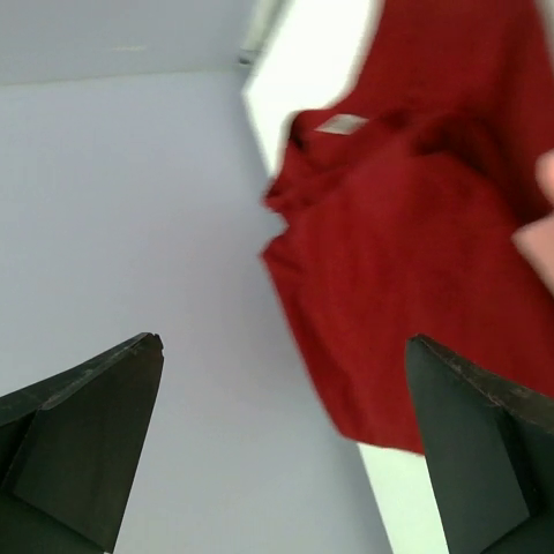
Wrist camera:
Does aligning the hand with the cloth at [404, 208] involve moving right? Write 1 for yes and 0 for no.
1
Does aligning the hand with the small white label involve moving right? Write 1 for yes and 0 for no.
1
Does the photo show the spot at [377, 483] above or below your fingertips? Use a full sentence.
In the photo, the spot at [377, 483] is below the fingertips.
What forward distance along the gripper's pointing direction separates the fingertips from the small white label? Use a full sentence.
To be level with the small white label, the gripper must still advance 19 centimeters.
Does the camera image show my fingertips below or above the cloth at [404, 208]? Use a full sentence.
In the camera image, the fingertips are below the cloth at [404, 208].
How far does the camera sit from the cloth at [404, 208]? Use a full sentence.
Looking through the camera, the cloth at [404, 208] is about 23 centimeters away.
